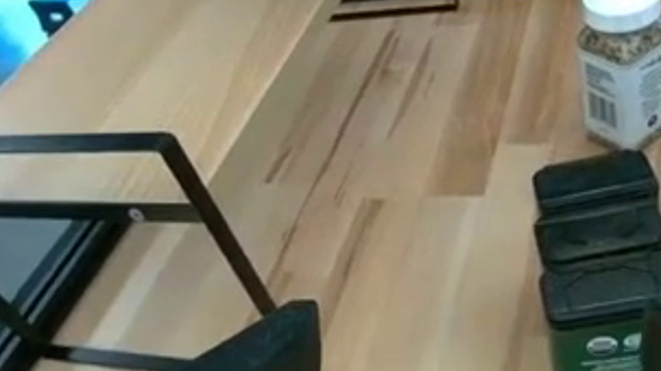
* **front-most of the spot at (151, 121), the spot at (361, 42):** the spot at (151, 121)
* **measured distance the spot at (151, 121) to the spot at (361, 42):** 33.6 centimetres
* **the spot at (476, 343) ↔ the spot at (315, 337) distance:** 30.2 centimetres
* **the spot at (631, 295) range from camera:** 27.8 centimetres
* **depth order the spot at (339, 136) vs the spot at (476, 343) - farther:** the spot at (339, 136)
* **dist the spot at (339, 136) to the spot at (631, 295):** 32.2 centimetres
